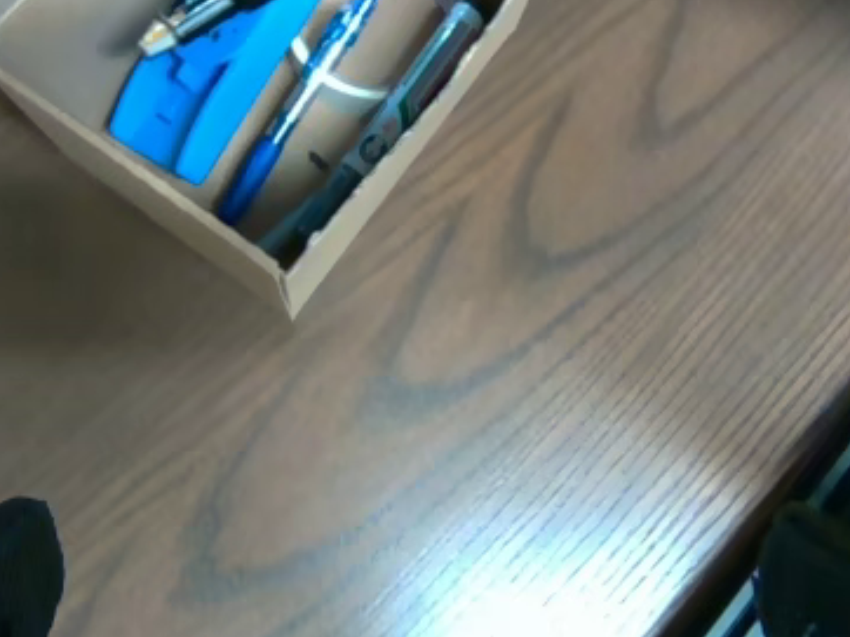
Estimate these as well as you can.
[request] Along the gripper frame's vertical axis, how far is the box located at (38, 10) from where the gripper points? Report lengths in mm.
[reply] Go 37 mm up.
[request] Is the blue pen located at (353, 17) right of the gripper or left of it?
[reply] Pretty sure it's left.
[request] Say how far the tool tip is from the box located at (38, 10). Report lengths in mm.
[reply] Something like 259 mm.
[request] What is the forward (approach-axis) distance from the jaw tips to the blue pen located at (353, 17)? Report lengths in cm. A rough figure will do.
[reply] That'd be 32 cm.
